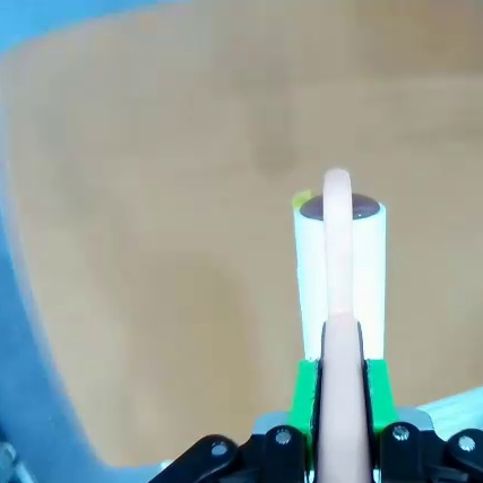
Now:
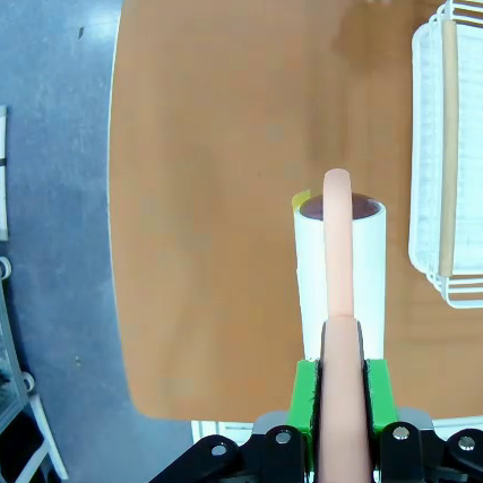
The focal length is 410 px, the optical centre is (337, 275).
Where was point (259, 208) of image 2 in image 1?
[166, 246]
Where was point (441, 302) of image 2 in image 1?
hidden
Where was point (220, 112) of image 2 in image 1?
[109, 159]
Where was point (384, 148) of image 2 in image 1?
[276, 160]
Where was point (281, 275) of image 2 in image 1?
[202, 307]
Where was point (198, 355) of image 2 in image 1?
[143, 401]
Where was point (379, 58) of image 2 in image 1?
[256, 69]
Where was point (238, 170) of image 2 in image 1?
[137, 213]
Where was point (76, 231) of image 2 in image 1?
[19, 293]
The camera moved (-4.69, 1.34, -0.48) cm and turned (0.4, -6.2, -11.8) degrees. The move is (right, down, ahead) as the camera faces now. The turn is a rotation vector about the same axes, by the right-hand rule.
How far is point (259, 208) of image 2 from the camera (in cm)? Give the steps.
Same point in image 1: (166, 246)
Lens distortion: too large to triangulate
Depth ~ 47.2 cm
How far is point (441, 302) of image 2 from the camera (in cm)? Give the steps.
Same point in image 1: hidden, so can't triangulate
Depth ~ 52.9 cm
